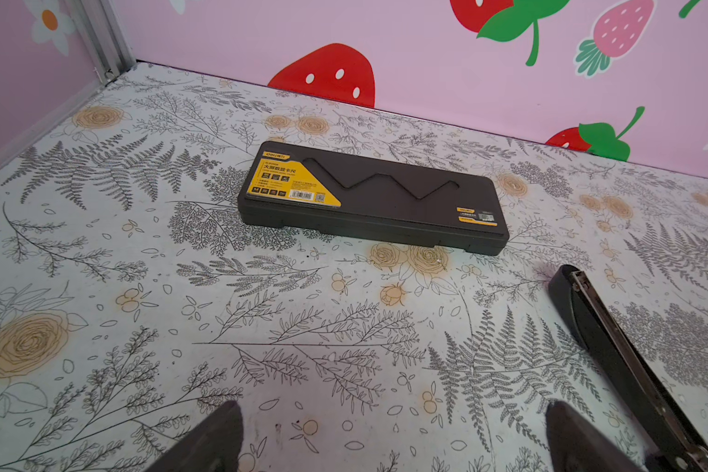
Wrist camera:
The caliper case located at (375, 198) is the target; the vertical direction the opened stapler needs to travel in the image is up.
If the caliper case located at (375, 198) were picked up and set down at the opened stapler, it would have traveled across the image to the right.
